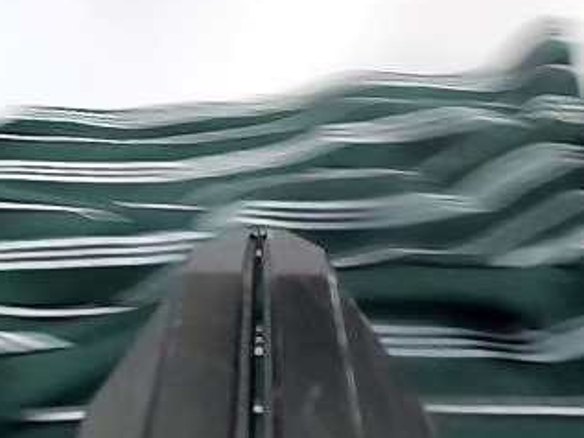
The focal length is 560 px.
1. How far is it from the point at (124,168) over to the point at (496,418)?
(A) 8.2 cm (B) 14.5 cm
B
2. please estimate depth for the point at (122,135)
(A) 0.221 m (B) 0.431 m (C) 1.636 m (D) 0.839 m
A
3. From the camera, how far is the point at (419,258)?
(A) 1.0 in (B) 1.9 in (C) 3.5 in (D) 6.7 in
D
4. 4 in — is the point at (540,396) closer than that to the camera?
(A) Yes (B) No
B
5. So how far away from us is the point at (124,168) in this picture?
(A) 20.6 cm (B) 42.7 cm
A
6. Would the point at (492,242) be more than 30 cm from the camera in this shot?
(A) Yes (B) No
B
